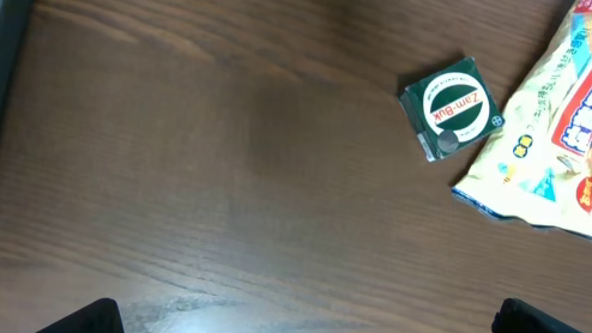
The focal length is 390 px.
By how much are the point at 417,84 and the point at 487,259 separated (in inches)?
6.20

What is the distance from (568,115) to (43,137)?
1.313ft

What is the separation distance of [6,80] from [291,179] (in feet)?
0.741

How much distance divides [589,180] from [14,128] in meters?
0.433

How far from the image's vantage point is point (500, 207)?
303 millimetres

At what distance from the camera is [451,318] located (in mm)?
312

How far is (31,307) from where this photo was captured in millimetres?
286

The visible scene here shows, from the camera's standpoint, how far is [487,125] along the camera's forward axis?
306mm

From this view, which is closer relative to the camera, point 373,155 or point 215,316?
point 215,316

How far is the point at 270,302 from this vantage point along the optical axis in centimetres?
30.1

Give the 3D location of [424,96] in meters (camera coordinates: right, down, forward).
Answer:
(0.101, -0.055, 0.304)

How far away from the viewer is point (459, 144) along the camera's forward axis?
0.303 meters

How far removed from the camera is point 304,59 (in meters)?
0.324

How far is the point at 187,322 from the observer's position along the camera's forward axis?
294 millimetres

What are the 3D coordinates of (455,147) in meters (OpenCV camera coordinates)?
(0.125, -0.014, 0.302)

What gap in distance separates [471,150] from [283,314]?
20.8 cm

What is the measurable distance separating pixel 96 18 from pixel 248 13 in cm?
11.9

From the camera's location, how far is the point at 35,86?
303 millimetres

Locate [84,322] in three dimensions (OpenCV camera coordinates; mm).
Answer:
(-45, 33, 82)

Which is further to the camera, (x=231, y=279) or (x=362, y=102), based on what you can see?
(x=362, y=102)
